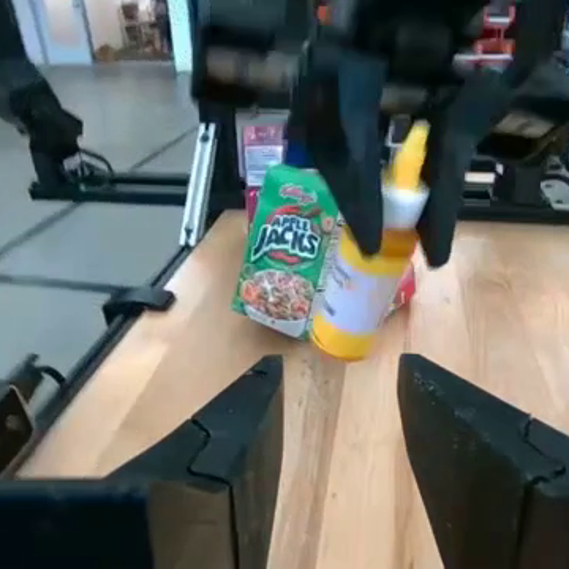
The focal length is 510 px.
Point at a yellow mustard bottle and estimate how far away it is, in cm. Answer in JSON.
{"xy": [362, 277], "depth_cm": 22.6}
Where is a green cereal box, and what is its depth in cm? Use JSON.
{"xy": [293, 229], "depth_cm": 39.0}
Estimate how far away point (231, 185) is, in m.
0.646
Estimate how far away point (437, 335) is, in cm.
41.3
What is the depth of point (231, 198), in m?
0.649
